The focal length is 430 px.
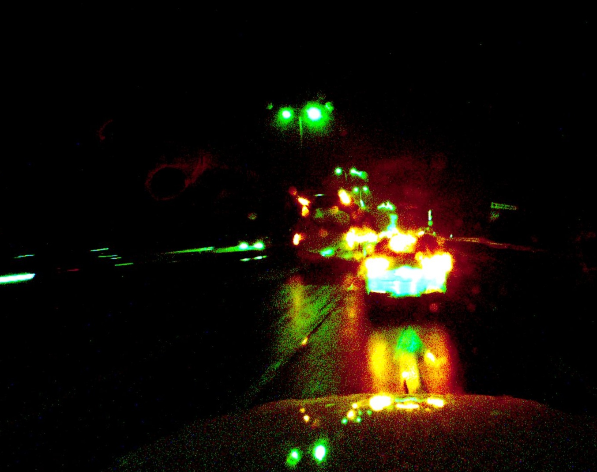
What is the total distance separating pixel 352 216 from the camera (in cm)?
1804

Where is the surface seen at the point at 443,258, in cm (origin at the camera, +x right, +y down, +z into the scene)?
(295, 46, 847)

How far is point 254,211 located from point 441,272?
247 feet

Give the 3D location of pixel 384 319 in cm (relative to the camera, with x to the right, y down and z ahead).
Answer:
(153, 150, 763)

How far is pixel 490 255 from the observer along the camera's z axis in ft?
75.6

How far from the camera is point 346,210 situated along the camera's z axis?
18.2 m

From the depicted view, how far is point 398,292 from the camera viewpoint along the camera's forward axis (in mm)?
8158

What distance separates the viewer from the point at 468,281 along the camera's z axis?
483 inches

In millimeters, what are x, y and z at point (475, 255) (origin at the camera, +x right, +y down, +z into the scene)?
(11327, 1291, 26165)

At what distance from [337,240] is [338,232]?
0.37 metres

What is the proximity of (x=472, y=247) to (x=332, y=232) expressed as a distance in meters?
19.3

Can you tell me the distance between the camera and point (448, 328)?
6513 millimetres

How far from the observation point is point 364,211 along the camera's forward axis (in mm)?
25314

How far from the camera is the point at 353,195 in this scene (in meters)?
18.2

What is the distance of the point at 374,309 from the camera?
827 centimetres

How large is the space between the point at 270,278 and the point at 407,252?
754 cm

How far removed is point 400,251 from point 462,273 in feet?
25.2

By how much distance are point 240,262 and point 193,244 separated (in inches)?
789
